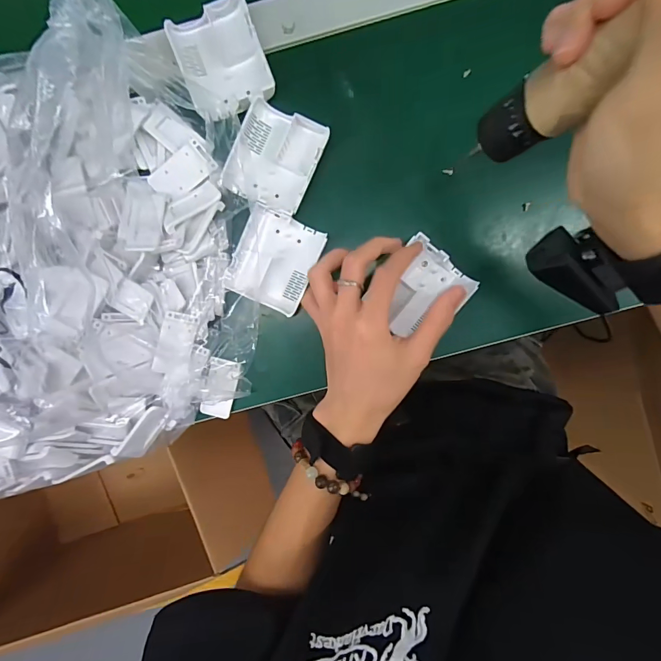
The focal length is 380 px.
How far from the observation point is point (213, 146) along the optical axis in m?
0.321

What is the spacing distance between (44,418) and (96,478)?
98.7 centimetres

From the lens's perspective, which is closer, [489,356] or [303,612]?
[303,612]

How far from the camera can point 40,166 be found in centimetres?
30.4

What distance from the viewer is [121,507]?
3.788 ft

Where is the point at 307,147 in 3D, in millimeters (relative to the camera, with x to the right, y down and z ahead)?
(-20, -158, 328)

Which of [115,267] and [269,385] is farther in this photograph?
[269,385]

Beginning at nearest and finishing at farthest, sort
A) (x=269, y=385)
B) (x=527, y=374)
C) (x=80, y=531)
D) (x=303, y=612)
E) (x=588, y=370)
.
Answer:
(x=303, y=612) < (x=269, y=385) < (x=527, y=374) < (x=588, y=370) < (x=80, y=531)

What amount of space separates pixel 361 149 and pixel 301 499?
315 millimetres

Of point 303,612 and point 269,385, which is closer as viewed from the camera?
point 303,612

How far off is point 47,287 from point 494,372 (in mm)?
479

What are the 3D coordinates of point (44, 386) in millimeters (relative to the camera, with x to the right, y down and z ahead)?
(-220, 43, 291)

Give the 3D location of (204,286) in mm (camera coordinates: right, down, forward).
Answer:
(-103, -36, 309)

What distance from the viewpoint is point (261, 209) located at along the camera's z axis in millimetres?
327

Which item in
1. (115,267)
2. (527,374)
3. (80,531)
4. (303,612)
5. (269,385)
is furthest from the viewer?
(80,531)

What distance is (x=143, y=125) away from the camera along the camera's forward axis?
1.039 ft

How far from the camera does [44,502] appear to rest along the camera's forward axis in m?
1.034

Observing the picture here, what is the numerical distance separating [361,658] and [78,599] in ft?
4.268

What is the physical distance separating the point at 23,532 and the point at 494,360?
4.034 ft

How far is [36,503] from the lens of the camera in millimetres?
1015

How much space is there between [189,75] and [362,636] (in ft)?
1.402

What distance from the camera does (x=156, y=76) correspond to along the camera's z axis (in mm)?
281

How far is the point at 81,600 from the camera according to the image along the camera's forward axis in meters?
1.088
